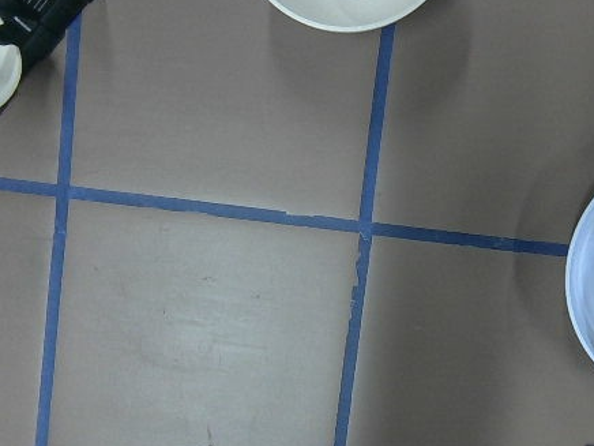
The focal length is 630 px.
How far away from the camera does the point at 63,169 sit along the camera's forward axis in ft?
1.676

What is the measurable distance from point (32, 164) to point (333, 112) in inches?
9.44

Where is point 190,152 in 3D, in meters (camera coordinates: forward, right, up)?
(0.500, -0.083, 0.055)

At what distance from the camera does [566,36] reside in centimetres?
46.6

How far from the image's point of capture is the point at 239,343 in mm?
507

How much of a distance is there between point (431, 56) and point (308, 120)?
0.105m

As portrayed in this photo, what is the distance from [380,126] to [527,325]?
0.194m

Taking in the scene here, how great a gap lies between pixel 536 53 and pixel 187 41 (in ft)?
0.872

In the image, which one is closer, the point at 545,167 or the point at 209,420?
the point at 545,167

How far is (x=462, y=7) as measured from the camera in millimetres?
472

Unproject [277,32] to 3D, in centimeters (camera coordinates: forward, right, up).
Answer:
(48.7, -1.5, 14.5)

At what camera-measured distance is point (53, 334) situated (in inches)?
20.50

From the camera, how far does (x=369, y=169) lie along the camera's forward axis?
0.488 meters

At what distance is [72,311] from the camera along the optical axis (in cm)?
51.8

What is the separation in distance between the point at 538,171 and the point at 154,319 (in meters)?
0.323

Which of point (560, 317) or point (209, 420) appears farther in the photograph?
point (209, 420)

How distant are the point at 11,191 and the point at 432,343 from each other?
353mm

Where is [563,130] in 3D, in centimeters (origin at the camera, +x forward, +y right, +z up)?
(47.1, 20.3, 7.1)

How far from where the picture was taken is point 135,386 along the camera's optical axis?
51.7 centimetres

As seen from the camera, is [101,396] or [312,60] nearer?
[312,60]

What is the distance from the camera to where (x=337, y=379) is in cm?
50.1
